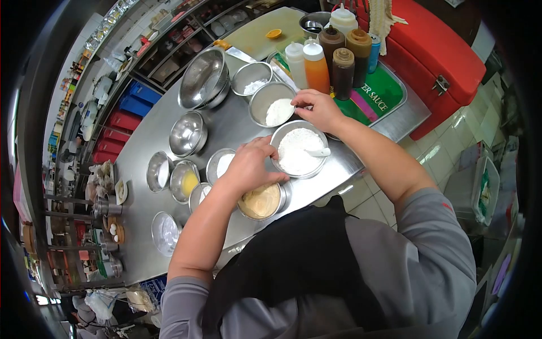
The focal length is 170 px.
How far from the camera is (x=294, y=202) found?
1.615 ft

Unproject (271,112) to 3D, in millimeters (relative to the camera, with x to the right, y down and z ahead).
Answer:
(22, -193, 525)

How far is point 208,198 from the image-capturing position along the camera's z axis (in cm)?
32.3

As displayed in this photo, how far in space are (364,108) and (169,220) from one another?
0.807 m

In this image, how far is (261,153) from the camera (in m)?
0.359

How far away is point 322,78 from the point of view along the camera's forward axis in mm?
415

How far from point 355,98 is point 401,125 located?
0.171 m

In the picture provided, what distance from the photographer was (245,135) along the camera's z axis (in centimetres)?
57.9

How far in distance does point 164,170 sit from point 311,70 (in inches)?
26.15

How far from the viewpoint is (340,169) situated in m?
0.535

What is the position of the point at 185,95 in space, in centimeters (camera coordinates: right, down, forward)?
(-31.9, -31.6, 59.8)

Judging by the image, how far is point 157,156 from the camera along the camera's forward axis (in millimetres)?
627

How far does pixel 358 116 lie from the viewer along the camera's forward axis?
1.501 ft

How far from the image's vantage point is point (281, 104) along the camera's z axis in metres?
0.508

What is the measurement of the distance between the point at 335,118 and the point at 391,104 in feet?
0.874

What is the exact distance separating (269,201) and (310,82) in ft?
1.164

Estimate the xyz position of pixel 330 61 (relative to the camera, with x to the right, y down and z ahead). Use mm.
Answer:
(161, -275, 340)
